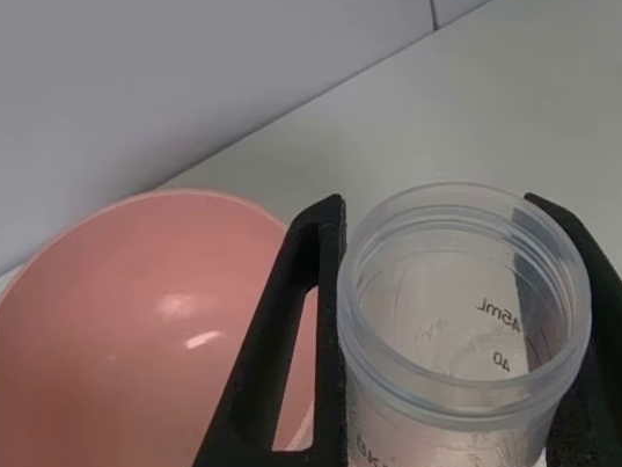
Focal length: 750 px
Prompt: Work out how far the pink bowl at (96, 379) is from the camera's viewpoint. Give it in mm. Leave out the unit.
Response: 352

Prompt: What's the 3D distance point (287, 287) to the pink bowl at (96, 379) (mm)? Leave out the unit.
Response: 269

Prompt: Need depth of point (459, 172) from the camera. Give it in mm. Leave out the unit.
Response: 393

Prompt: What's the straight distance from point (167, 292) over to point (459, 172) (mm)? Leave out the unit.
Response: 162

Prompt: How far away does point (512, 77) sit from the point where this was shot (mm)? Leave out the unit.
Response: 416

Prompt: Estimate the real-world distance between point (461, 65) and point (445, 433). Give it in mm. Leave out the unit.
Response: 369

